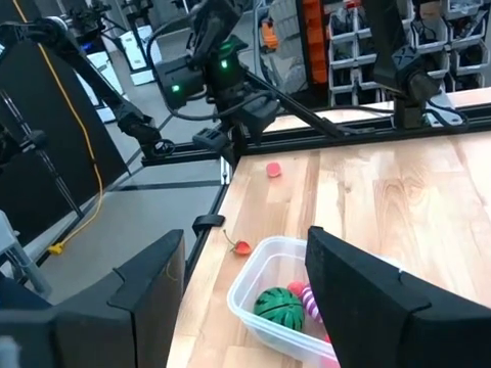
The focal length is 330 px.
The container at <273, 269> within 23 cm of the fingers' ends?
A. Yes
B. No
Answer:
B
